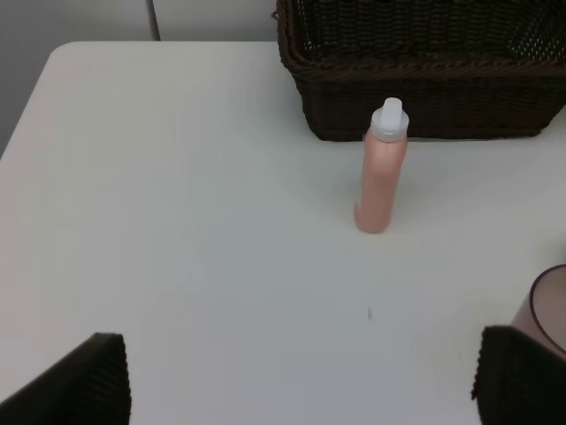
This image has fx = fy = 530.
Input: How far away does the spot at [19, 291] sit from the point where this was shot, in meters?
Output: Estimated at 0.426 m.
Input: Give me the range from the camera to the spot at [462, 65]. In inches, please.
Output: I'd say 18.1 in.
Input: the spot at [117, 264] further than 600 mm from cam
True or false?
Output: false
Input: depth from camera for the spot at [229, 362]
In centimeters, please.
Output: It's about 38.8 cm away.
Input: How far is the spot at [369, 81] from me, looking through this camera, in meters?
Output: Approximately 0.468 m.
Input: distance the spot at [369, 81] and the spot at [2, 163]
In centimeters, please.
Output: The distance is about 35.5 cm.
